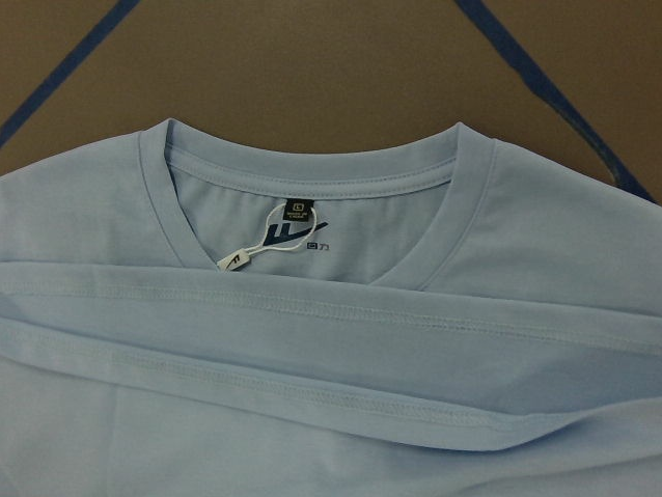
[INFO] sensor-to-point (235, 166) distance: 27.1cm.
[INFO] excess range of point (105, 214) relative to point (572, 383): 4.9cm.
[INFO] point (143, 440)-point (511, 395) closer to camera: Point (511, 395).
